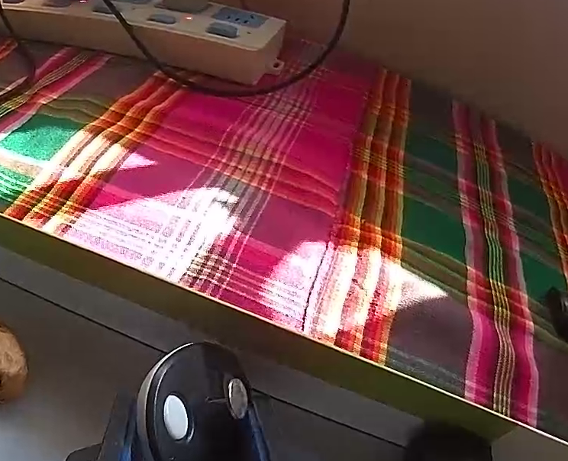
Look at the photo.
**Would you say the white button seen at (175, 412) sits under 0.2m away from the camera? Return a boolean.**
true

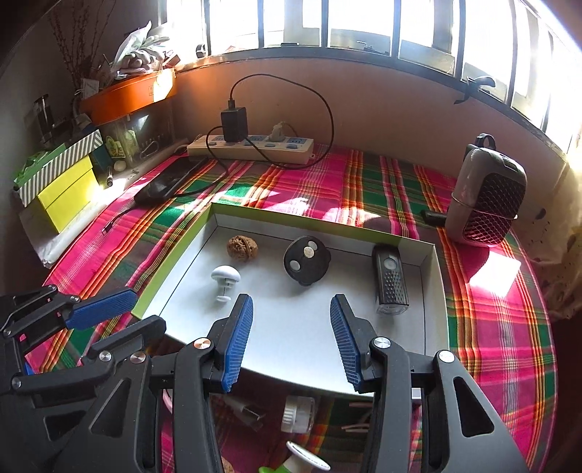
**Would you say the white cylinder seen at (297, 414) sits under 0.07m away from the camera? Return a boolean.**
false

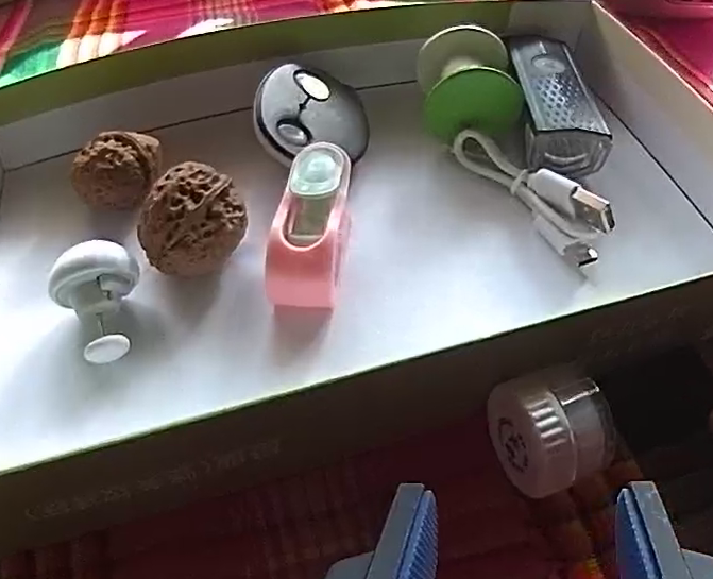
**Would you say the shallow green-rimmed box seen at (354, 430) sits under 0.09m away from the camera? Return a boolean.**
false

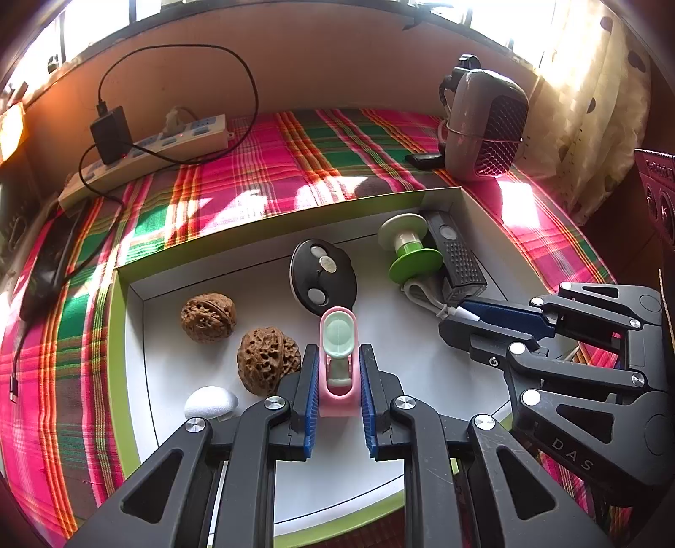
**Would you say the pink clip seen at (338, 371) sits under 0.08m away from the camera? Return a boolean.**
false

